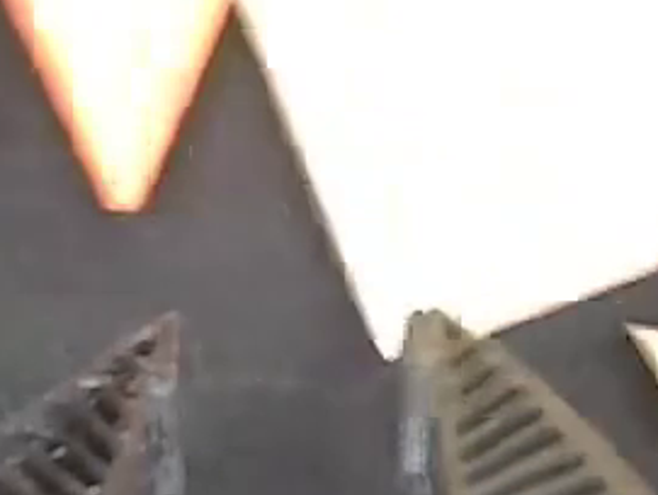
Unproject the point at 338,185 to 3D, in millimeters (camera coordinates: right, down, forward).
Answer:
(1, -9, 157)

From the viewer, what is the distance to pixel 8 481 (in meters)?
0.102

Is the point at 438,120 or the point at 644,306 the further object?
the point at 644,306

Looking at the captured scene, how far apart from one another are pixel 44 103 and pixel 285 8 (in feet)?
0.116

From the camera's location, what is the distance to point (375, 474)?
177mm

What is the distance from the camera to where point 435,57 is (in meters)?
0.154

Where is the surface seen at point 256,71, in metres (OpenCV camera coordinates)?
(-0.010, -0.024, 0.152)

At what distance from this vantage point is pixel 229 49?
0.150 meters

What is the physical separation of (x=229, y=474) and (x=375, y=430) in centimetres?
2.4

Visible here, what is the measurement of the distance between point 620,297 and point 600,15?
4.6 cm

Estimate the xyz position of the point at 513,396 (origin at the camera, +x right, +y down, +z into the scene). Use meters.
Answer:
(0.019, 0.016, 0.117)

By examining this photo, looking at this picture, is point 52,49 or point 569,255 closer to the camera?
point 52,49

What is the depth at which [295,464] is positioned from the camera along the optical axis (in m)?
0.173

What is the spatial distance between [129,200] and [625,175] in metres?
0.073

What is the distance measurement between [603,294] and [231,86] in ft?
0.226

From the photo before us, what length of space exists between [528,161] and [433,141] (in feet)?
0.048

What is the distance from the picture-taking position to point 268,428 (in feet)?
0.558

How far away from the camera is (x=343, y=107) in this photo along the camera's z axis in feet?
0.505

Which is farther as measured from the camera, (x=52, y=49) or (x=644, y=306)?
(x=644, y=306)

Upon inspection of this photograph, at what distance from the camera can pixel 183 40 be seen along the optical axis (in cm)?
14.5

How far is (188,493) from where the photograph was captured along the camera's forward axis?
6.73 inches
